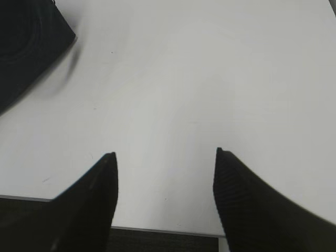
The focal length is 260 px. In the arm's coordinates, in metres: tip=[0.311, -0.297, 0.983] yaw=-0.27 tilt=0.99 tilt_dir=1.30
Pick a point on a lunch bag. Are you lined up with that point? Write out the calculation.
Lunch bag: pixel (27, 46)
Spot straight below the gripper: (164, 235)
Offset right in the picture ≈ -0.193 m
Offset up in the picture ≈ 0.244 m
Picture right, in the arm's axes = (cos(yaw), sin(yaw)) = (cos(-0.27), sin(-0.27)) = (0.964, -0.267)
Picture up, in the arm's axes = (-sin(yaw), cos(yaw)) = (0.267, 0.964)
Move = offset right × picture right + offset up × picture up = -0.193 × (0.964, -0.267) + 0.244 × (0.267, 0.964) = (-0.121, 0.287) m
New position = tip + move = (0.311, -0.297) + (-0.121, 0.287) = (0.190, -0.010) m
Distance to move = √((-0.121)² + 0.287²) = 0.311 m
Lined up (within 0.02 m)? 0.311 ≥ 0.02, so no
